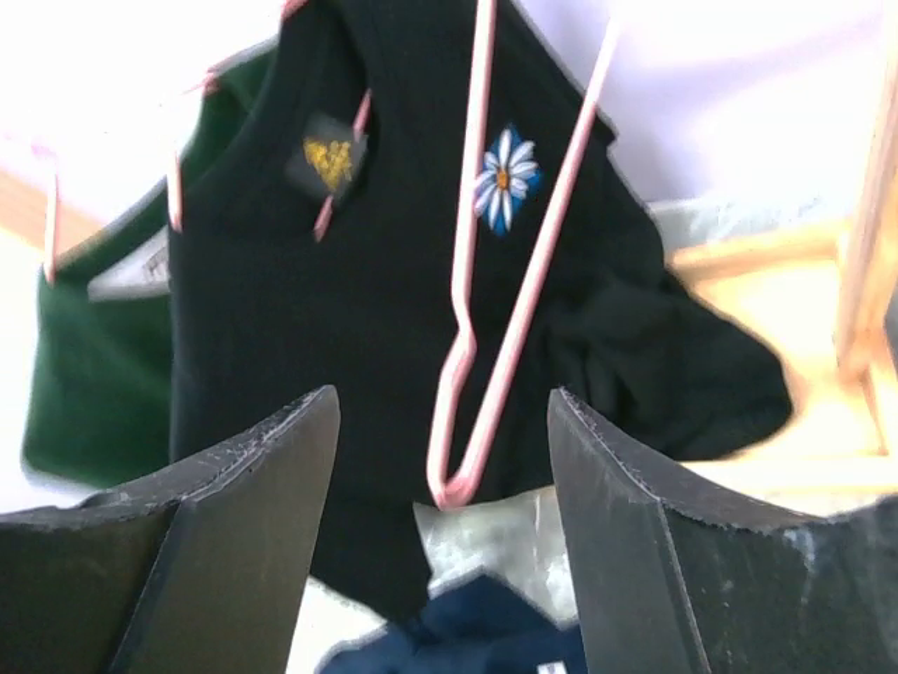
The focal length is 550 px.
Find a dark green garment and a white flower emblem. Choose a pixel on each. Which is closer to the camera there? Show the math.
Dark green garment: at (101, 382), depth ≈ 37.4 cm
White flower emblem: at (510, 176), depth ≈ 49.0 cm
Compare the depths: 37.4 < 49.0
Answer: dark green garment
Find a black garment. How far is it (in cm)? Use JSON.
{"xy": [285, 315], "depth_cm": 33.9}
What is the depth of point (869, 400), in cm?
46.1
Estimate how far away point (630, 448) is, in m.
0.100
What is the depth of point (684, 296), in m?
0.526
